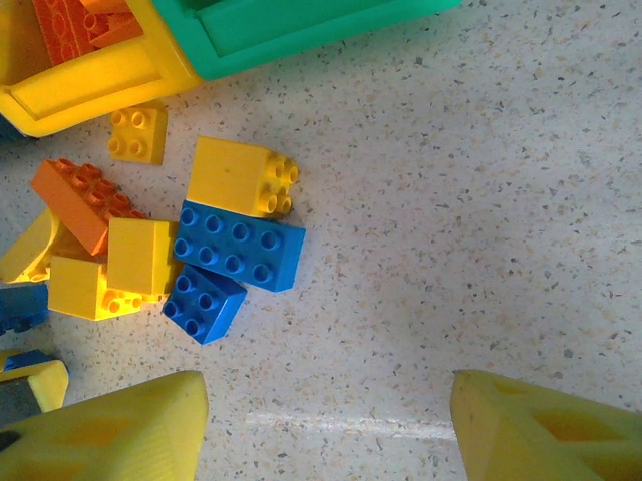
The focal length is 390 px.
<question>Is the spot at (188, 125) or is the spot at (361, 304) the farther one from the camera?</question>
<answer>The spot at (188, 125)</answer>
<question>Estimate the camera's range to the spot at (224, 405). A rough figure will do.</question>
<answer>22cm</answer>
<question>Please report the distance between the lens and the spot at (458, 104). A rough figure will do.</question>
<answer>18cm</answer>
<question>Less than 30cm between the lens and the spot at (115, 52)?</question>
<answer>Yes</answer>
